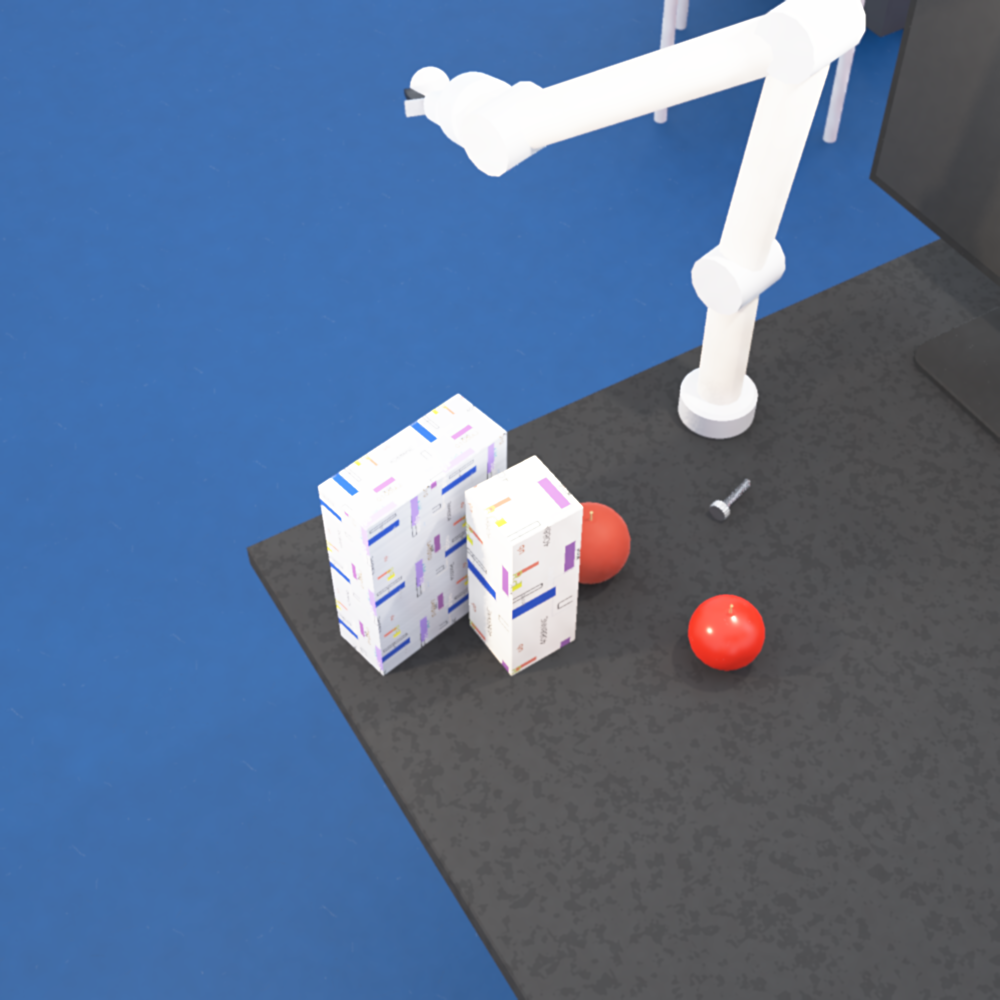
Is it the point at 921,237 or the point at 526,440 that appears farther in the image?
the point at 921,237

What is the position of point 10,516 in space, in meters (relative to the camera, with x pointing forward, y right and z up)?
(2.611, -0.866, -0.029)

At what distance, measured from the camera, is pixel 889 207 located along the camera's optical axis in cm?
314.2

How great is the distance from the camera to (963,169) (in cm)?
151.2

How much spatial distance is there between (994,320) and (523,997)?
91.0cm

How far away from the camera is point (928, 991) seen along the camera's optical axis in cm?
114.9

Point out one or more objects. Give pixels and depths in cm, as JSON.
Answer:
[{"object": "bolt", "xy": [722, 507], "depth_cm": 143.7}]

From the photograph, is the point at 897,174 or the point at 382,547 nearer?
the point at 382,547

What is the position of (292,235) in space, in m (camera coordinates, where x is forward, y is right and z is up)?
(3.093, -0.435, 0.554)

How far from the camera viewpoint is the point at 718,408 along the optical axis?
149.8cm

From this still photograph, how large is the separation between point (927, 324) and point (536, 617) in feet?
2.056

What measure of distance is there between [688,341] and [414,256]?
601 millimetres

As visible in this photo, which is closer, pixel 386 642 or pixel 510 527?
pixel 510 527

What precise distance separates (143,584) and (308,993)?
30.96 inches

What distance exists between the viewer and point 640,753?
1.284 m

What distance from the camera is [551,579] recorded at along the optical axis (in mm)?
1261

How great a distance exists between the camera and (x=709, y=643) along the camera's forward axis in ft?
4.267

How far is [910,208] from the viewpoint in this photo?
1610 millimetres
